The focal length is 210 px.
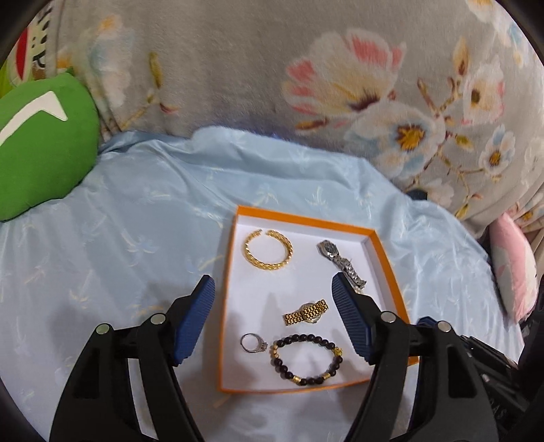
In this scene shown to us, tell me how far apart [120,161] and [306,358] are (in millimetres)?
399

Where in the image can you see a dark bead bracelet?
(306,356)

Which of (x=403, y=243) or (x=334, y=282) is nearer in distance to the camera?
(x=334, y=282)

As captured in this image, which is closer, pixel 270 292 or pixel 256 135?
pixel 270 292

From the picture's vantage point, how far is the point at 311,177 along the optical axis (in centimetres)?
33.8

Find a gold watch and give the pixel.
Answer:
(306, 312)

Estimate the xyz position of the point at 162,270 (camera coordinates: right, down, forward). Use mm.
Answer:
(-115, 52, 194)

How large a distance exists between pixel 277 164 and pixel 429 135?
1.023 feet

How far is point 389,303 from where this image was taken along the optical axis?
22.3 centimetres

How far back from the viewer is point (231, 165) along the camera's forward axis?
0.319m

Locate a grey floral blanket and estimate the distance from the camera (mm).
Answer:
(272, 68), 255 mm

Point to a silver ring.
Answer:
(253, 342)

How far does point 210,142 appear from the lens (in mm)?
298

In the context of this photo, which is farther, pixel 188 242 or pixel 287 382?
pixel 188 242

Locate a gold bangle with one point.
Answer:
(268, 250)

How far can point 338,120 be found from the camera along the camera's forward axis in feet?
1.050

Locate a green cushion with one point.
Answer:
(40,149)

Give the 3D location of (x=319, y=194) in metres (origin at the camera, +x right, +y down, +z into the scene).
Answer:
(0.076, -0.043, 0.329)

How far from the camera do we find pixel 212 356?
150 mm

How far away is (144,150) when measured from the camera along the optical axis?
0.311 m

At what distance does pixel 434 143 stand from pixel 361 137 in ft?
0.563

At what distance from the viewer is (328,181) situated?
34.0cm

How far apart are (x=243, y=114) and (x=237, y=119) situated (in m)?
0.015
